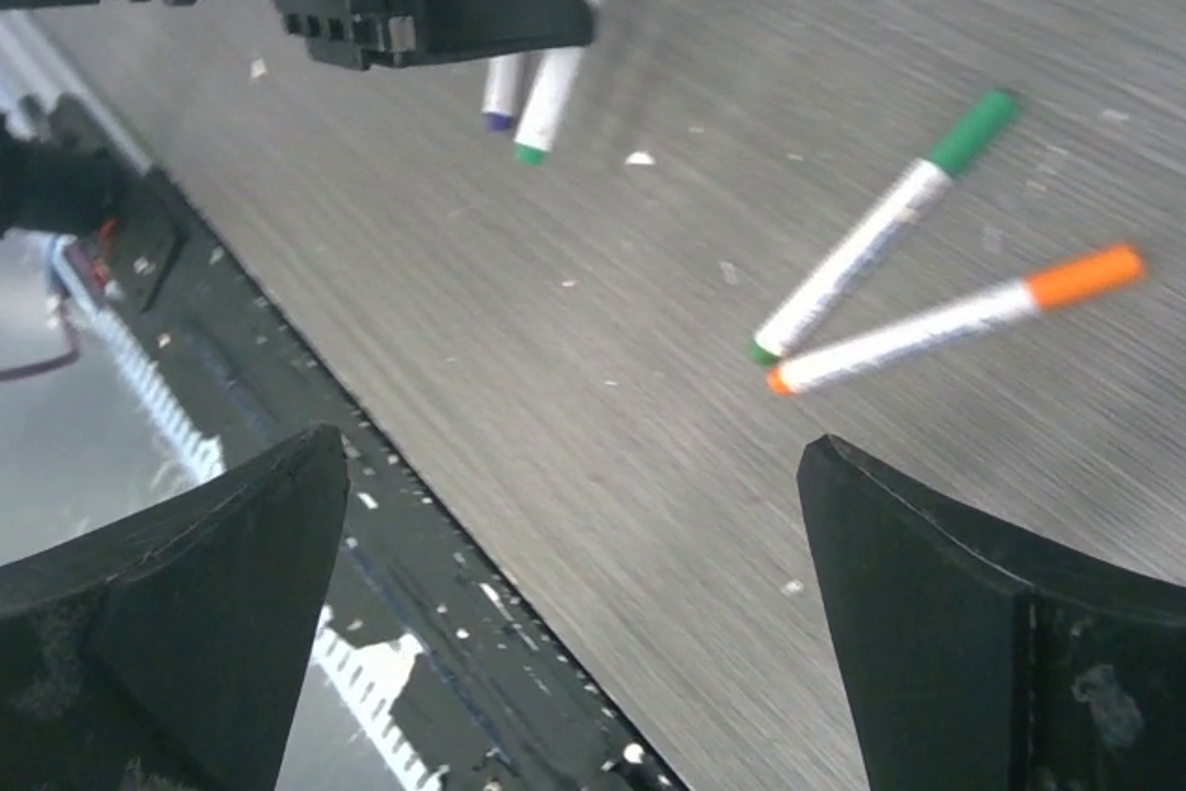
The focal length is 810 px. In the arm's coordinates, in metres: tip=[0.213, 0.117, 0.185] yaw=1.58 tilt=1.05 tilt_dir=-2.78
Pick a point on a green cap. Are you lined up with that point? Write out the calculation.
Green cap: at (992, 114)
Spot straight below the gripper: (821, 433)
Error right in the image ~ 0.063 m
Error up in the image ~ 0.105 m
Image right, in the arm's axes = (cos(yaw), sin(yaw)) = (cos(1.58), sin(1.58)) = (-0.009, 1.000)
Image up, in the arm's axes = (-sin(yaw), cos(yaw)) = (-1.000, -0.009)
Move = error right * image right + error up * image up = 0.063 * (-0.009, 1.000) + 0.105 * (-1.000, -0.009) = (-0.106, 0.062) m
Target = tip + move = (0.213, 0.117) + (-0.106, 0.062) = (0.107, 0.179) m
Length of the move = sqrt((-0.106)**2 + 0.062**2) = 0.123 m
Lined up (within 0.02 m)? 0.123 >= 0.02, so no
